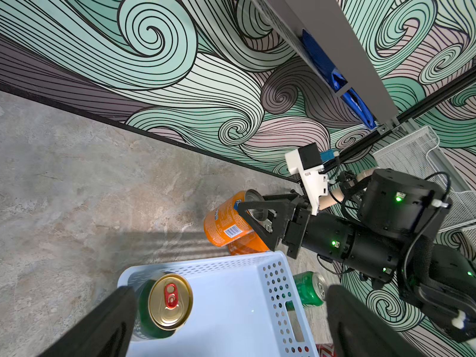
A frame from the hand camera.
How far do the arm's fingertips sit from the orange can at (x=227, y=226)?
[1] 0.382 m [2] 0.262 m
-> [2] 0.262 m
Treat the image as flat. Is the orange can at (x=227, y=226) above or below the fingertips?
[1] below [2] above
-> [2] above
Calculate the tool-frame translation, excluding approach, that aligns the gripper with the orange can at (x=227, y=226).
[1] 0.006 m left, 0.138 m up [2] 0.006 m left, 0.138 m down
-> [2] 0.006 m left, 0.138 m down
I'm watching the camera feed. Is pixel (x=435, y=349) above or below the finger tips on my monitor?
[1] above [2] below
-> [2] below
